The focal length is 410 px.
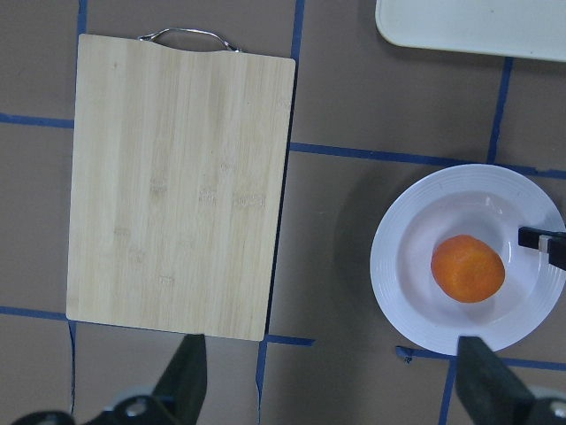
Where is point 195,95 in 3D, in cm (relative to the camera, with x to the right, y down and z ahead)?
(-10.4, -13.2, 46.4)

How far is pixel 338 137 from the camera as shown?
47.5 centimetres

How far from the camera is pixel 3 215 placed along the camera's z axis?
1.612 ft

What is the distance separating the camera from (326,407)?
527 mm

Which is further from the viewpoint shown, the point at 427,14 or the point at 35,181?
the point at 35,181

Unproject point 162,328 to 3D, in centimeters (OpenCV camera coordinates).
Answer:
(-15.4, 14.4, 50.4)

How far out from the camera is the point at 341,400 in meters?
0.526

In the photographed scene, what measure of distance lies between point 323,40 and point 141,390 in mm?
481

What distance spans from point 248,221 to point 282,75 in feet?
0.563

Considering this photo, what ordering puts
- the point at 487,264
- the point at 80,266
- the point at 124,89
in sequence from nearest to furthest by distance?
the point at 487,264 → the point at 124,89 → the point at 80,266

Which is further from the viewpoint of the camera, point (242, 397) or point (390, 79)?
point (242, 397)

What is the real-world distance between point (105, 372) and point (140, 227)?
0.648 feet

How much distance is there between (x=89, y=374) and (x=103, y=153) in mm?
282

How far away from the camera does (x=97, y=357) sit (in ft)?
1.700

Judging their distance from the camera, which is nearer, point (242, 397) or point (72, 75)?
point (72, 75)

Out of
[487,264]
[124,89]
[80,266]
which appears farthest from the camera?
[80,266]

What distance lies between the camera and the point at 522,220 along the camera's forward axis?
1.553 ft

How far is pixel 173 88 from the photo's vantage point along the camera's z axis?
0.463 meters

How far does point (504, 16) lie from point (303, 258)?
0.354m

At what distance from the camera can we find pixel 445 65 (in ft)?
1.513

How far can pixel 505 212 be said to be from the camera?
0.475 meters

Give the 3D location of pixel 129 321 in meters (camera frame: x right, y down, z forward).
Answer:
(-0.194, 0.135, 0.503)

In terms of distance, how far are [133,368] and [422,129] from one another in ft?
1.512
